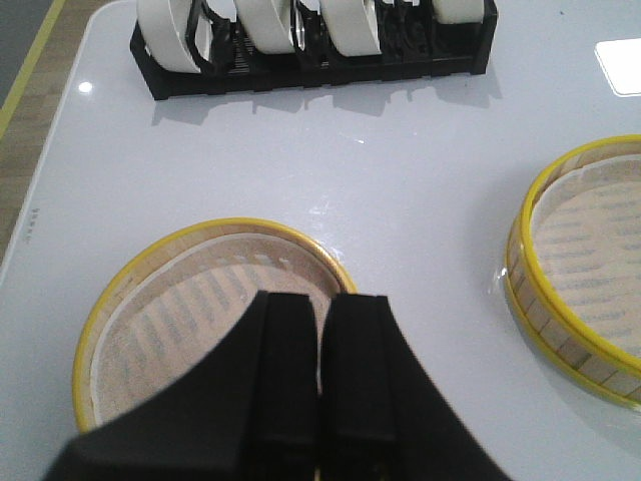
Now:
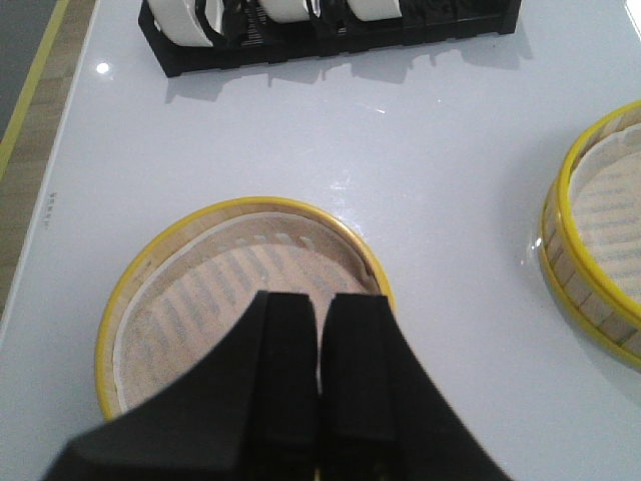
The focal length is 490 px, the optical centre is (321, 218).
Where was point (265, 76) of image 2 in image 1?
[250, 103]
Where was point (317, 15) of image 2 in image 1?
[302, 48]
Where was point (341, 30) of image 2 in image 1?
[324, 64]
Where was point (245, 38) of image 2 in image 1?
[232, 67]
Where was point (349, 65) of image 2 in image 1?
[330, 97]
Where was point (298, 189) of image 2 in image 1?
[279, 213]
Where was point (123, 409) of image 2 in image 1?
[99, 423]
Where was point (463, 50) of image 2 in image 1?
[437, 88]
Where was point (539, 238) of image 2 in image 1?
[504, 268]
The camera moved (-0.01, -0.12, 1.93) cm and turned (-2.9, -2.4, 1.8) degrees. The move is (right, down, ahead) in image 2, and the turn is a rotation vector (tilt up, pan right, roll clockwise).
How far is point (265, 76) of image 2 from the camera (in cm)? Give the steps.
Match in image 1: (250, 103)
Lens distortion: small
Corrected for the turn = (250, 103) rotated by (2.9, 2.4, -1.8) degrees = (266, 79)
Shift in y = 79 - 76 = 3 px, too small to triangulate
Depth: about 56.7 cm
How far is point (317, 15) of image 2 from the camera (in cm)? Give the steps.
Match in image 1: (302, 48)
Lens distortion: small
Corrected for the turn = (302, 48) rotated by (2.9, 2.4, -1.8) degrees = (317, 20)
Shift in y = 20 - 15 = 5 px, too small to triangulate
Depth: about 54.8 cm
